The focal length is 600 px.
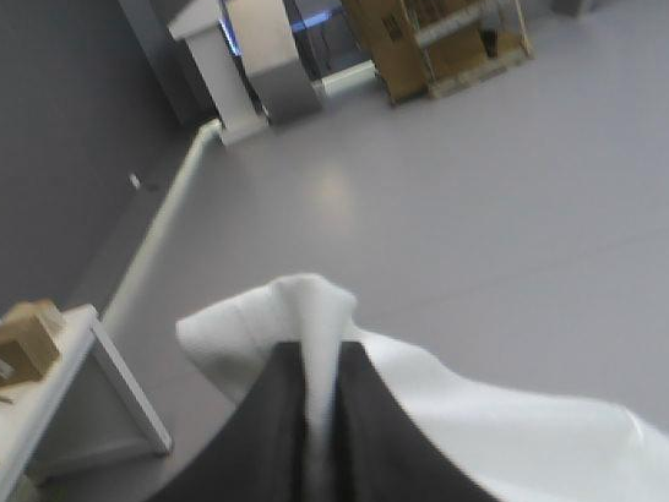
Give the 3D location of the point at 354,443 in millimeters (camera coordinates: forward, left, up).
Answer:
(82, -3, -25)

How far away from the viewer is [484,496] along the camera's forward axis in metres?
0.069

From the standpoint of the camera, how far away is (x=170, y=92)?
19.831 ft

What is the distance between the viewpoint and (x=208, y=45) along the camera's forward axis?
200.81 inches

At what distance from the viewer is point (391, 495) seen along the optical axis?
7.0 centimetres

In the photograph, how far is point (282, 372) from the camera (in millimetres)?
101

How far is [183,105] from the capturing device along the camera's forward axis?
612.0 cm

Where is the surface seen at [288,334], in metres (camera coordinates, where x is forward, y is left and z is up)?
(0.124, 0.009, -0.017)

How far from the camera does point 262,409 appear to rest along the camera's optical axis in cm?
9.0

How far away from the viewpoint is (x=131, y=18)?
222.73 inches

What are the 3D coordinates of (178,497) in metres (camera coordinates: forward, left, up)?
(0.069, 0.017, -0.027)

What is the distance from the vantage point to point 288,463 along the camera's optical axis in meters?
0.079
